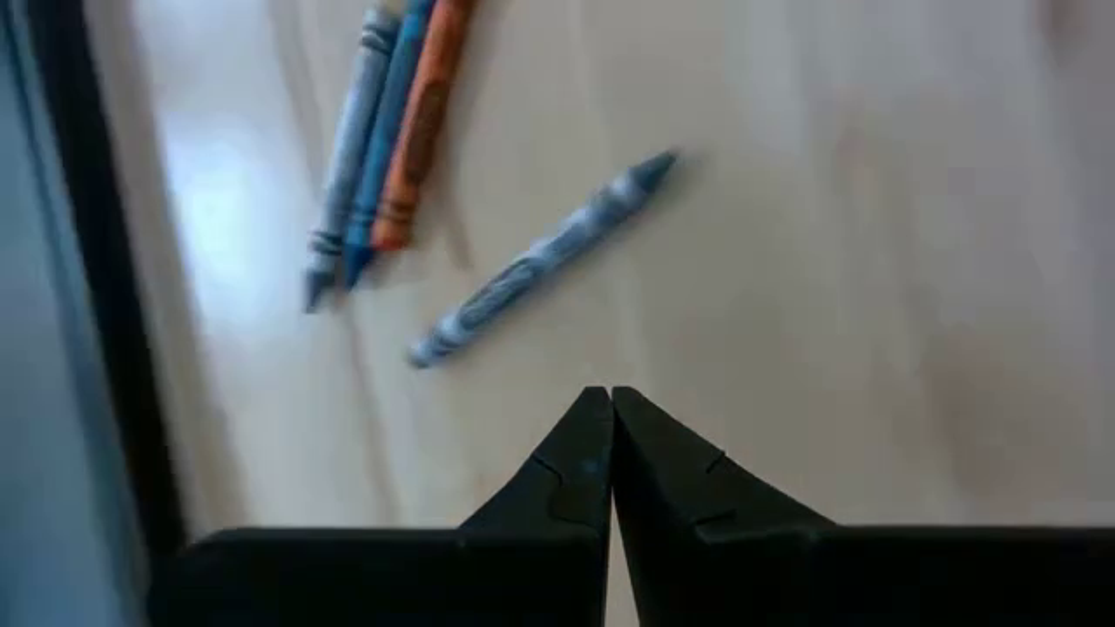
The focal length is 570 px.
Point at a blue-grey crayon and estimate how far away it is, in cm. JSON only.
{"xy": [617, 201], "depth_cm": 13.9}
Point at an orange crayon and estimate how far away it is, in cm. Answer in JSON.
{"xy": [436, 72], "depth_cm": 15.3}
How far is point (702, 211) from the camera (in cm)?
13.7
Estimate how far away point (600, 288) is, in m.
0.148
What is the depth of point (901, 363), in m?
0.124
